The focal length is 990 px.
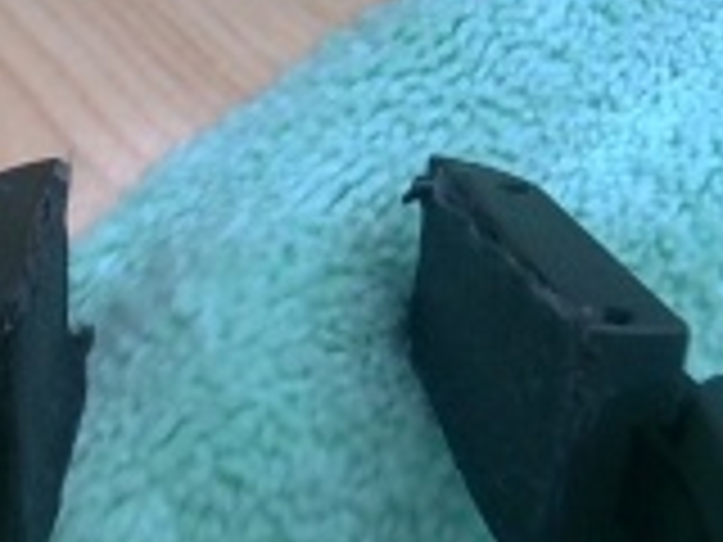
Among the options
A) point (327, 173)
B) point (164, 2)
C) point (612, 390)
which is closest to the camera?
point (612, 390)

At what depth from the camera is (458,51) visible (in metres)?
0.120

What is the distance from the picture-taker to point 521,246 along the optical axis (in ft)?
0.272

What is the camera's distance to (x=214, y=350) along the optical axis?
9.3cm

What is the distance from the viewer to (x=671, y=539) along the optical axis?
0.074 meters

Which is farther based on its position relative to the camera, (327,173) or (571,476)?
(327,173)

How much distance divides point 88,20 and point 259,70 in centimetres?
2.6

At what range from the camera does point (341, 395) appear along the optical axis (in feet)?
0.306

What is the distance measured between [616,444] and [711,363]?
2.6 cm

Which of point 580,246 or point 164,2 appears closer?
point 580,246

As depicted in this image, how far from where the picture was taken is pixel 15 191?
0.286ft

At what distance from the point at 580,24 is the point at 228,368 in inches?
2.45

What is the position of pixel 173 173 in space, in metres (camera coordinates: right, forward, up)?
(-0.022, 0.113, 0.011)

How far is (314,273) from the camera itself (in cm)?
9.9

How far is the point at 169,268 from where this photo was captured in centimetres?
9.7

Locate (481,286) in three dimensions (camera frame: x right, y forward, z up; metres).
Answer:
(0.009, 0.086, -0.001)

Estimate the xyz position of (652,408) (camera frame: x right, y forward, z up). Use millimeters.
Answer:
(20, 76, -9)

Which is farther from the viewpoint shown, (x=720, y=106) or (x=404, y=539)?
(x=720, y=106)

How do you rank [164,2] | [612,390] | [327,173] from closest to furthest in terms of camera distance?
[612,390] → [327,173] → [164,2]

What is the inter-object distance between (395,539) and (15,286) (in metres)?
0.039

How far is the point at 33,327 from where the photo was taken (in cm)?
7.5
